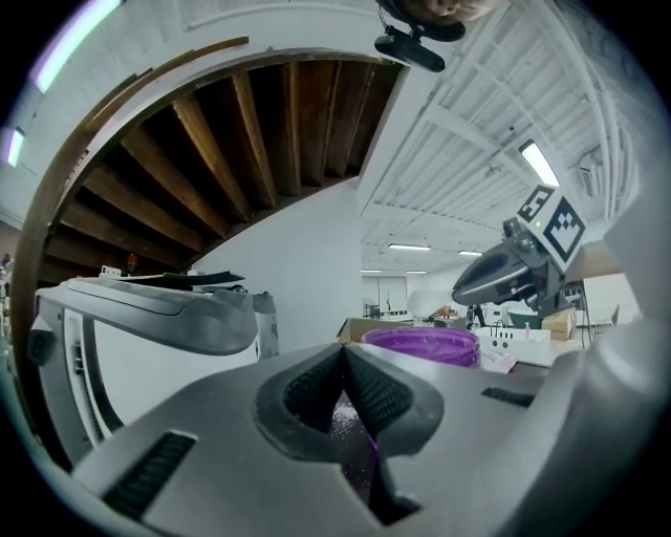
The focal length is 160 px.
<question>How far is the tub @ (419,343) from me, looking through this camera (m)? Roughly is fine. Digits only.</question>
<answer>0.26</answer>
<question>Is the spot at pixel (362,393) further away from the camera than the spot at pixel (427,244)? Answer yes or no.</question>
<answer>No.</answer>
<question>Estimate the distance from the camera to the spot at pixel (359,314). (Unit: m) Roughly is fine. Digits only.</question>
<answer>1.62</answer>
